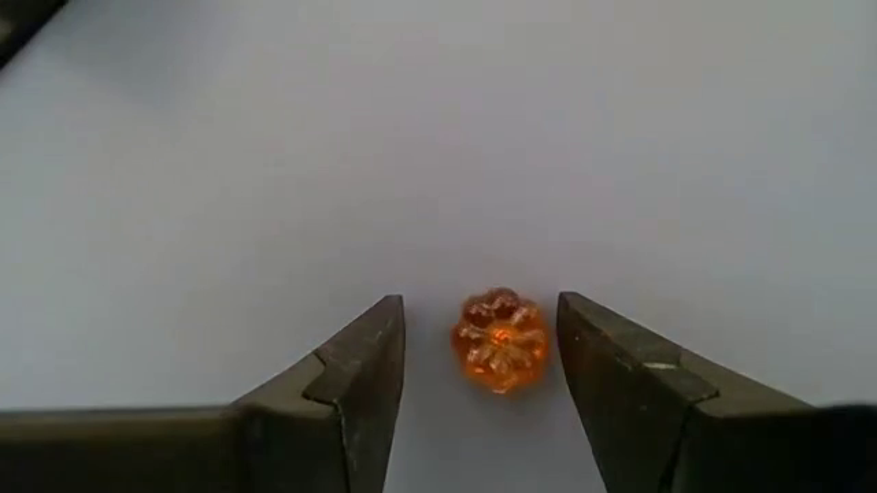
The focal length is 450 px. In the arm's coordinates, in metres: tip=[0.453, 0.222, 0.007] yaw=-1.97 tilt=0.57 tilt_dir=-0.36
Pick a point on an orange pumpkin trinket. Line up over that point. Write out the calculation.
Orange pumpkin trinket: at (500, 340)
Spot straight below the gripper: (479, 322)
Offset right in the image: about 0.004 m
Offset up in the image: about -0.005 m
Image right, in the arm's axes = (cos(yaw), sin(yaw)) = (cos(-1.97), sin(-1.97)) = (-0.389, -0.921)
Image up, in the arm's axes = (-sin(yaw), cos(yaw)) = (0.921, -0.389)
Move = offset right * image right + offset up * image up = 0.004 * (-0.389, -0.921) + (-0.005) * (0.921, -0.389) = (-0.006, -0.002) m
Target = tip + move = (0.453, 0.222) + (-0.006, -0.002) = (0.447, 0.220) m
Distance to move = sqrt((-0.006)^2 + (-0.002)^2) = 0.006 m
Already lined up (within 0.02 m)? 0.006 < 0.02, so yes
